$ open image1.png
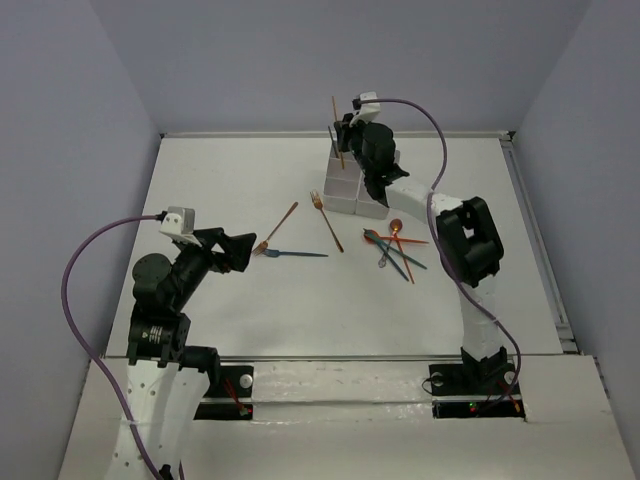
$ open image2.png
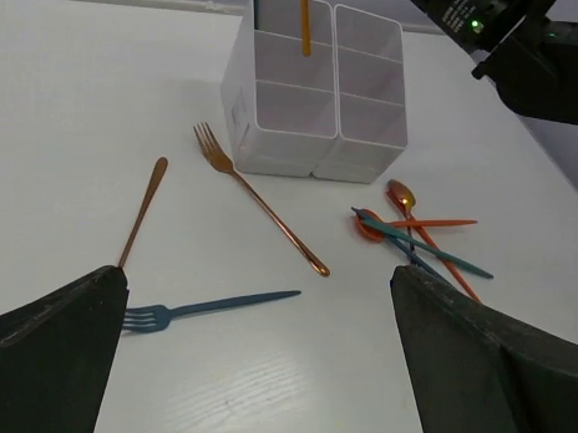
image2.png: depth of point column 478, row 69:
0.378 metres.
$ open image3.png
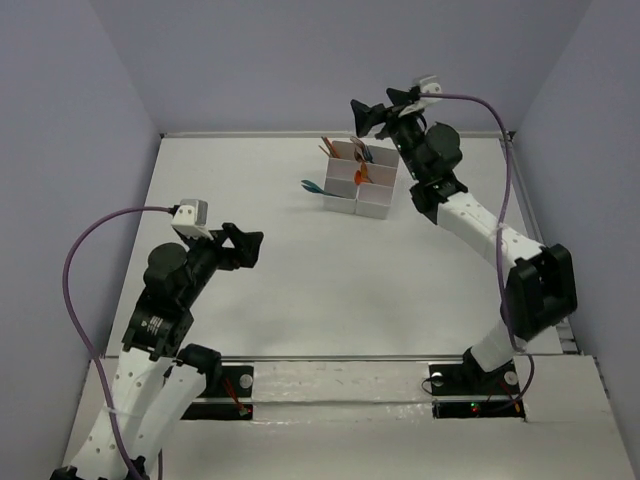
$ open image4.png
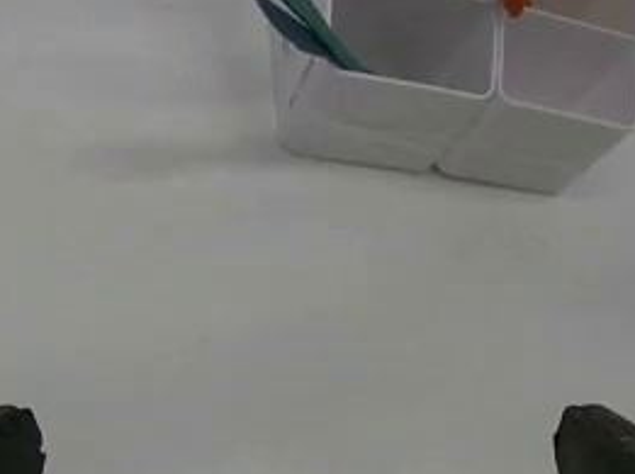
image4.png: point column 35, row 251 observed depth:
0.437 metres.
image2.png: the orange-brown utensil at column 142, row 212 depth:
0.460 metres.
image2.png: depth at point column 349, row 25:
0.565 metres.
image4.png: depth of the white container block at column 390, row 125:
0.504 metres.
